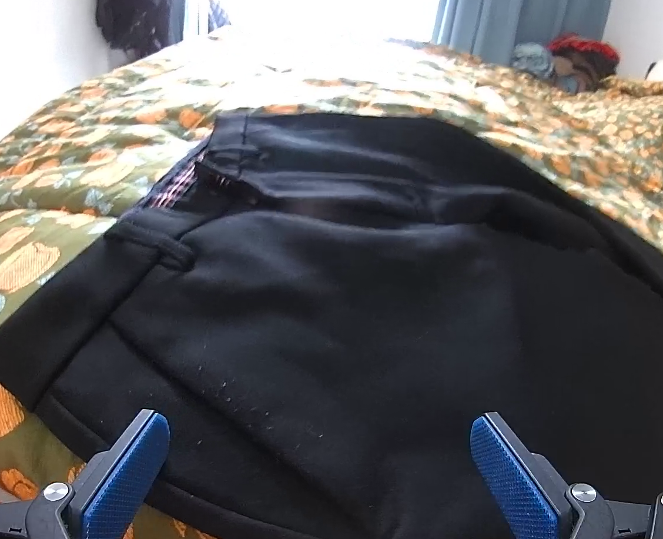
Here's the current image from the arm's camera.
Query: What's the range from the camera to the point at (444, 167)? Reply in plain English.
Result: Judging by eye, the point at (444, 167) is 32.1 cm from the camera.
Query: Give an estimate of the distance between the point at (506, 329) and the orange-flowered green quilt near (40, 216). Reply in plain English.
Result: Straight-line distance, the point at (506, 329) to the orange-flowered green quilt near (40, 216): 33.7 cm.
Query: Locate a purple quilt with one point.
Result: I can't tell, because I don't see any purple quilt.
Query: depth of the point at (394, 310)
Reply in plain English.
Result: The point at (394, 310) appears at a camera distance of 16.5 cm.
